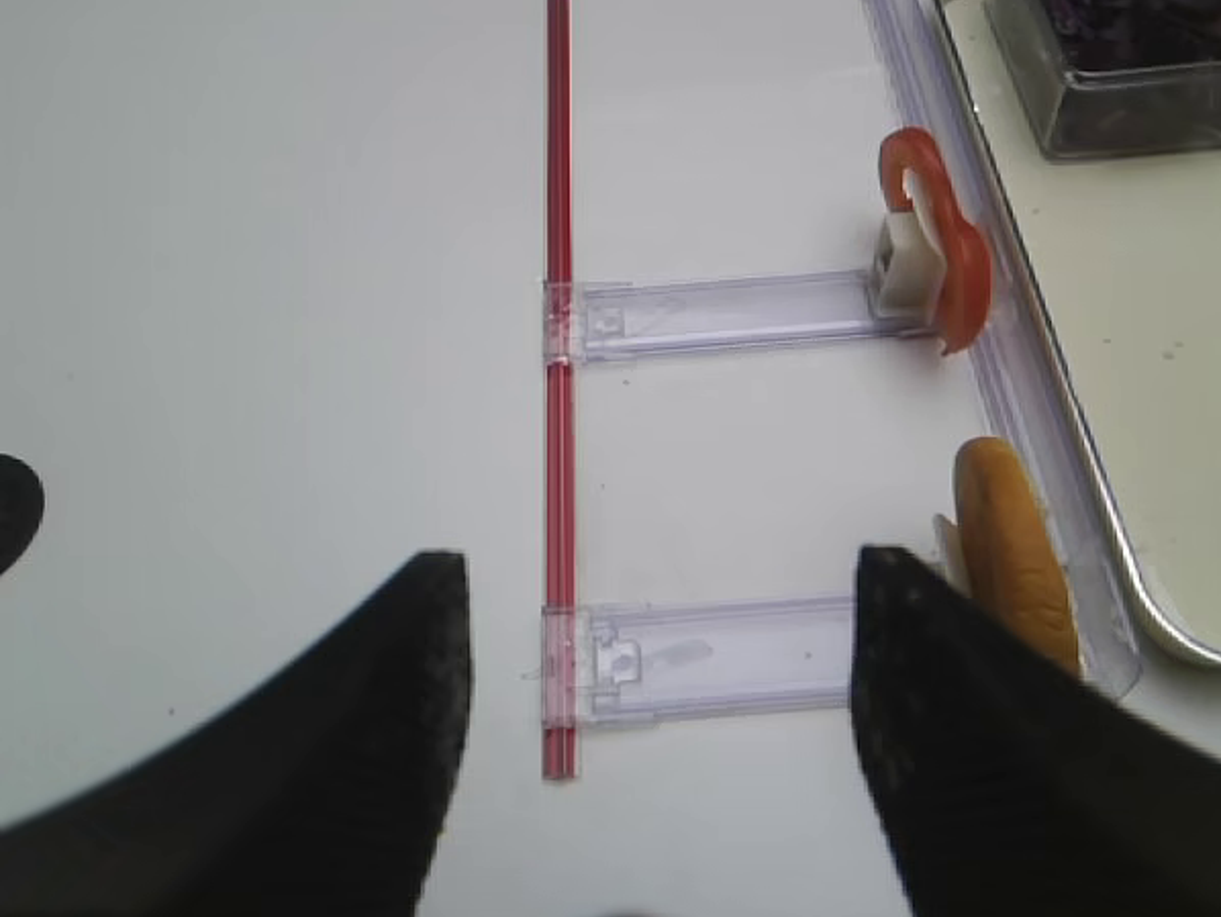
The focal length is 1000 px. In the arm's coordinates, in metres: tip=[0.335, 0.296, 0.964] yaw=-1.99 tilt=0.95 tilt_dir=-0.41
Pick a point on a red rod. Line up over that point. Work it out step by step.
Red rod: at (560, 409)
Where the gripper would land: (666, 871)
Gap right in the picture ~ -0.038 m
Gap up in the picture ~ 0.162 m
Picture right, in the arm's axes = (cos(yaw), sin(yaw)) = (cos(-1.99), sin(-1.99)) = (-0.407, -0.913)
Picture up, in the arm's axes = (-sin(yaw), cos(yaw)) = (0.913, -0.407)
Move = gap right * picture right + gap up * picture up = -0.038 * (-0.407, -0.913) + 0.162 * (0.913, -0.407) = (0.163, -0.031) m
New position = tip + move = (0.335, 0.296) + (0.163, -0.031) = (0.498, 0.265) m
Length of the move = sqrt(0.163**2 + (-0.031)**2) = 0.166 m
Lined up before the move (within 0.02 m)? 0.166 >= 0.02, so no
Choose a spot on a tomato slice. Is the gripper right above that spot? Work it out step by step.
Tomato slice: at (909, 150)
Where the gripper would land: (666, 871)
Gap right in the picture ~ 0.096 m
Gap up in the picture ~ 0.235 m
Picture right, in the arm's axes = (cos(yaw), sin(yaw)) = (cos(-1.99), sin(-1.99)) = (-0.407, -0.913)
Picture up, in the arm's axes = (-sin(yaw), cos(yaw)) = (0.913, -0.407)
Move = gap right * picture right + gap up * picture up = 0.096 * (-0.407, -0.913) + 0.235 * (0.913, -0.407) = (0.175, -0.183) m
New position = tip + move = (0.335, 0.296) + (0.175, -0.183) = (0.510, 0.113) m
Length of the move = sqrt(0.175**2 + (-0.183)**2) = 0.253 m
Lined up (within 0.02 m)? 0.253 >= 0.02, so no
